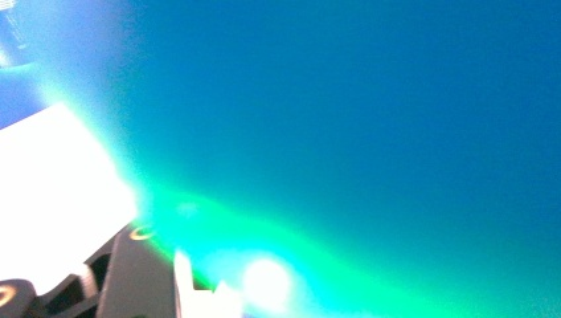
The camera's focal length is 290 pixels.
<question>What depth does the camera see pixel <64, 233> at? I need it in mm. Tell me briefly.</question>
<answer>Depth: 180 mm.</answer>
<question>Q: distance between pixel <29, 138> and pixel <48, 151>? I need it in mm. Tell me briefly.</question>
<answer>That's roughly 36 mm.</answer>
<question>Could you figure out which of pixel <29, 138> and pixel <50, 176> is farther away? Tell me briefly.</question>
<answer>Pixel <29, 138>, by depth.</answer>
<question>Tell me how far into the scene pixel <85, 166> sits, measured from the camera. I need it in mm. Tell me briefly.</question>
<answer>I'd say 224 mm.</answer>
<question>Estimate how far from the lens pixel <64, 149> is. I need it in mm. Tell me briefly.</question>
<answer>Pixel <64, 149> sits about 241 mm away.</answer>
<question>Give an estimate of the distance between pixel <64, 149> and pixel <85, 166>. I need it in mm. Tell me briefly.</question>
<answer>Best guess: 37 mm.</answer>
